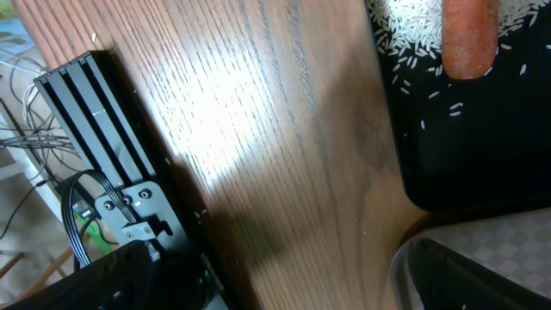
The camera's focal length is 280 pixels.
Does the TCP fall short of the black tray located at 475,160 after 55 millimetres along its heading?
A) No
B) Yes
B
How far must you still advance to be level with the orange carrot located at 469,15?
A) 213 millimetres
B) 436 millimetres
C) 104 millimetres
C
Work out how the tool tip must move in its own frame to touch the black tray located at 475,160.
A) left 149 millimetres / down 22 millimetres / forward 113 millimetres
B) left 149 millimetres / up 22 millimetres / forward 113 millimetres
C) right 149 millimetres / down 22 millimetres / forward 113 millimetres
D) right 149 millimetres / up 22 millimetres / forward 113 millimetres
C
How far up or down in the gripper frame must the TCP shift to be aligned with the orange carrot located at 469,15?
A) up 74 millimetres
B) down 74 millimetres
A
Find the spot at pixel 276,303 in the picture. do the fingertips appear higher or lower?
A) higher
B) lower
A
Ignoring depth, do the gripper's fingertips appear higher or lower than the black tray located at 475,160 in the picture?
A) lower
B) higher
A
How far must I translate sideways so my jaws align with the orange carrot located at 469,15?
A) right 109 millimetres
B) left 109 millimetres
A
